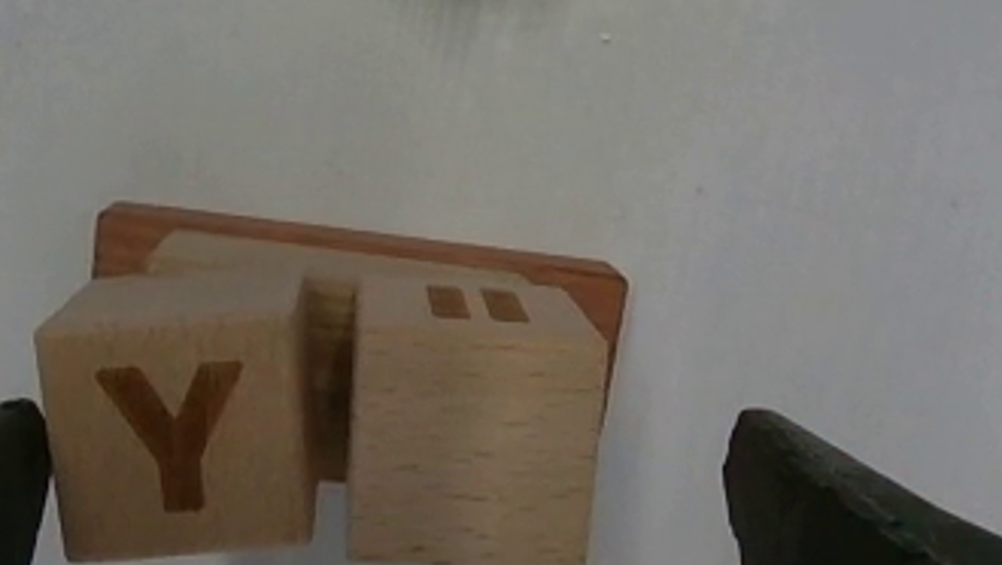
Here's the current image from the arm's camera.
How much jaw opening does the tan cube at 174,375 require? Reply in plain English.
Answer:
About 0.030 metres across.
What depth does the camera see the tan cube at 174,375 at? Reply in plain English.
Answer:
The camera is 0.138 metres from the tan cube at 174,375.
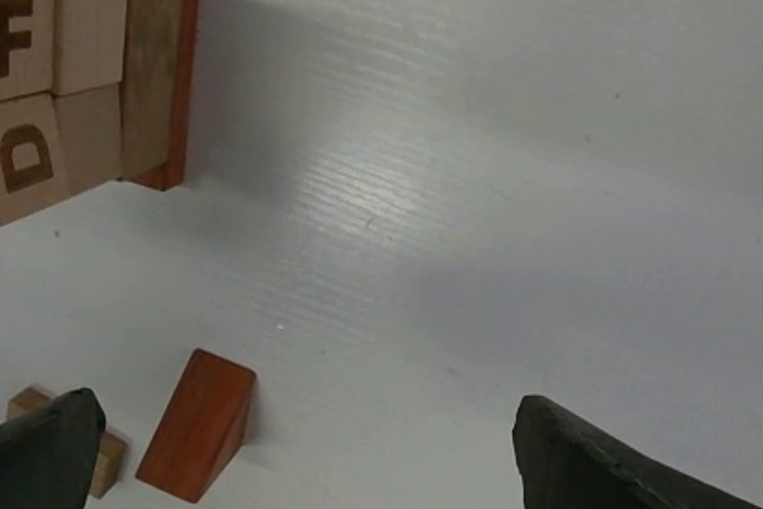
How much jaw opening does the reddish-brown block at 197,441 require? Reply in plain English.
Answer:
About 0.035 metres across.
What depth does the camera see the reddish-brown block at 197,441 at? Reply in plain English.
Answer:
The camera is 0.303 metres from the reddish-brown block at 197,441.
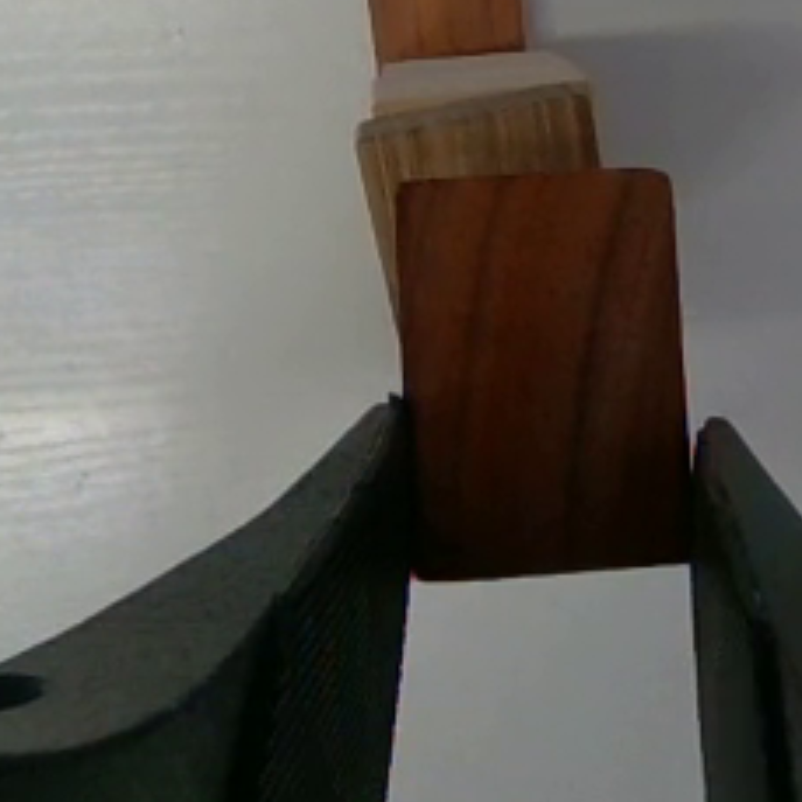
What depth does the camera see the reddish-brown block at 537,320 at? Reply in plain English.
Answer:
The camera is 0.155 metres from the reddish-brown block at 537,320.
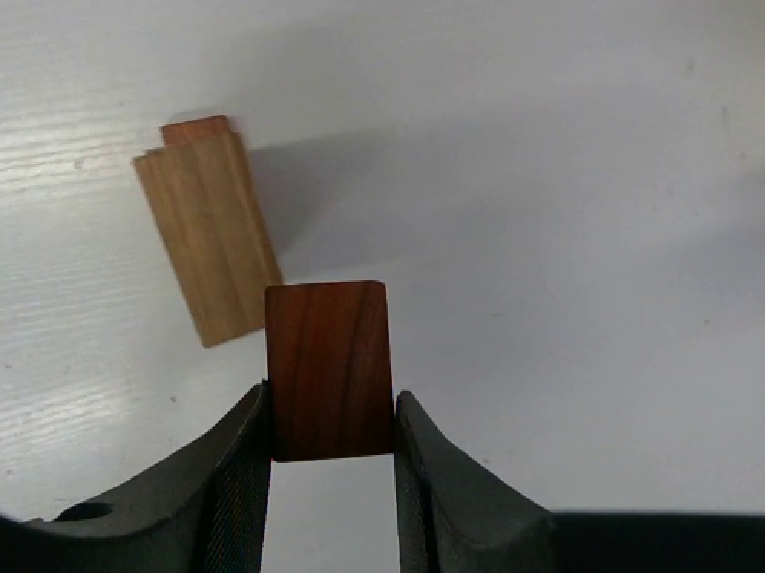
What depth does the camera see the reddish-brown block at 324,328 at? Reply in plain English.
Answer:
The camera is 0.144 metres from the reddish-brown block at 324,328.
